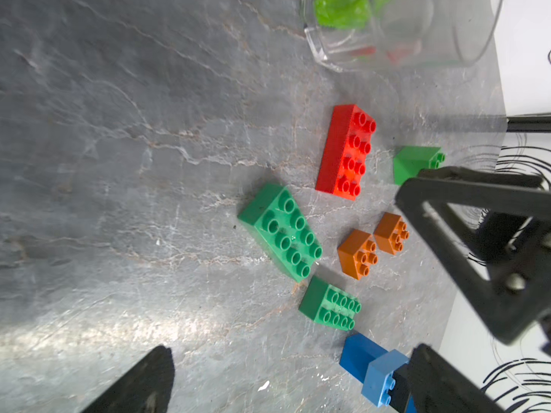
the point at (x=147, y=144) depth (meters): 0.123
the point at (x=281, y=74) observed depth (meters): 0.162
the point at (x=142, y=148) distance from viewpoint (meters): 0.122
point-to-point distance the point at (x=147, y=144)–the point at (x=281, y=74) (meters): 0.090
estimated depth of the point at (x=138, y=102) (meters): 0.118
